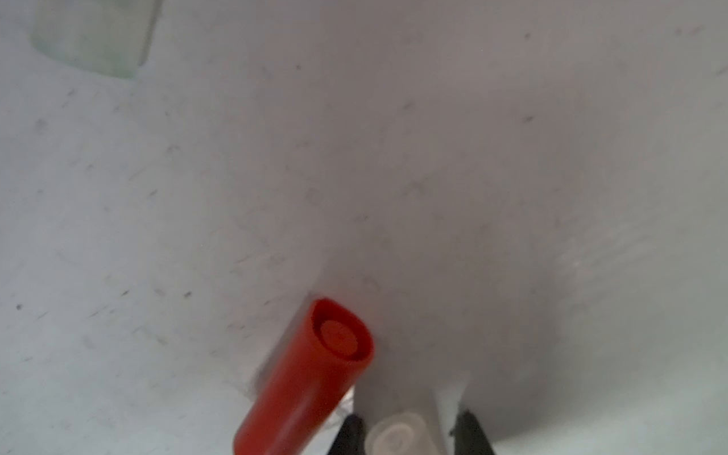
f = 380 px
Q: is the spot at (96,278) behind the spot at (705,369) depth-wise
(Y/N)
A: Y
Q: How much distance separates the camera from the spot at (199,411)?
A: 0.108 m
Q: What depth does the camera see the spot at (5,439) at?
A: 0.122 m
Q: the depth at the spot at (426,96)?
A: 0.073 m
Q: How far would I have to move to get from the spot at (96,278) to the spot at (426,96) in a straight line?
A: 0.087 m
